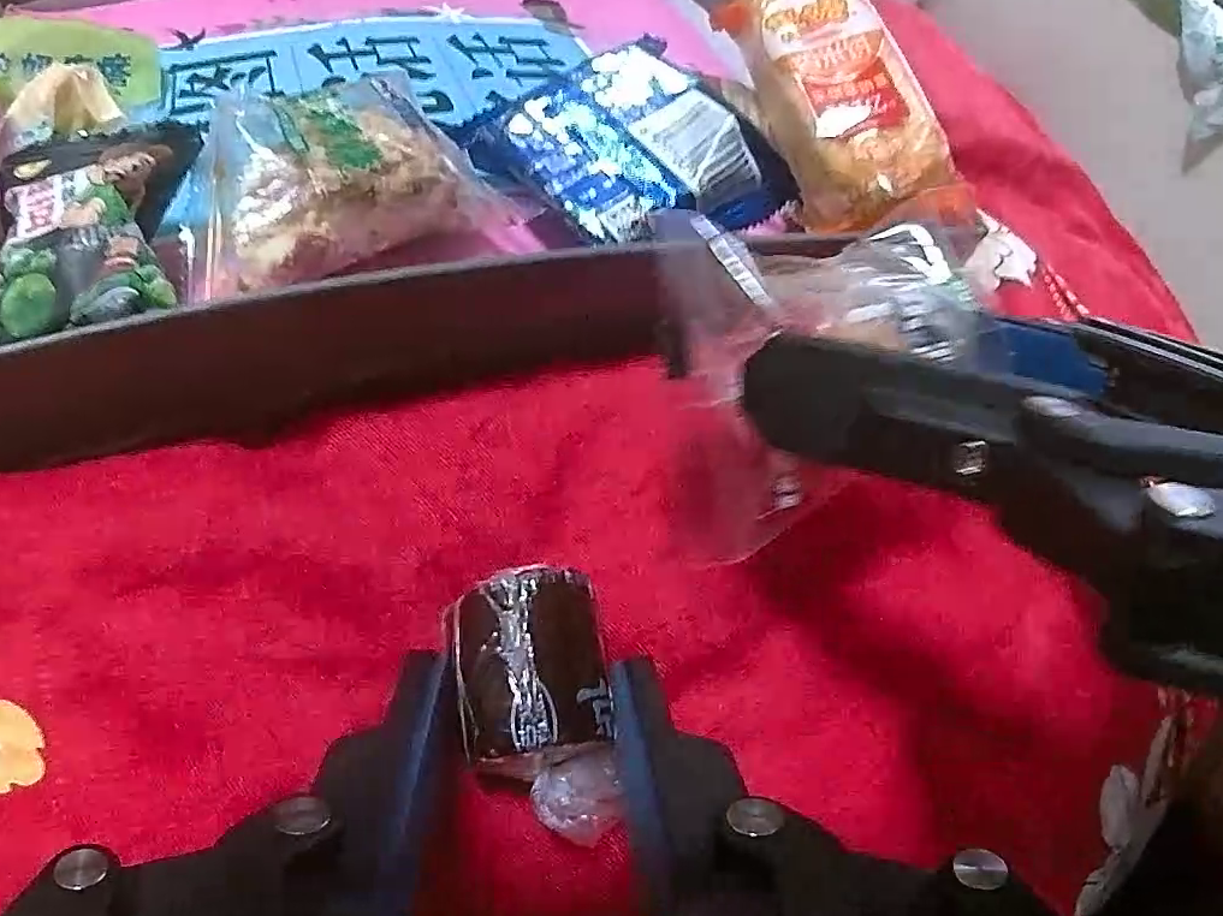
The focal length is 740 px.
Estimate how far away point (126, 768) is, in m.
0.100
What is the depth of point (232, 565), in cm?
12.0
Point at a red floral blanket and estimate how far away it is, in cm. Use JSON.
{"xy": [943, 678], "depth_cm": 14.5}
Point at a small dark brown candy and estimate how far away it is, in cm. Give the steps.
Location: (528, 661)
Edges: (513, 569), (545, 765)
Apparent size = √((545 − 513)² + (765 − 569)²) = 199 px
True size ≈ 3.1 cm
Distance = focal length × true size / apparent size = 740 × 3.1 / 199 = 11.5 cm
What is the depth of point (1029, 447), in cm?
7.9
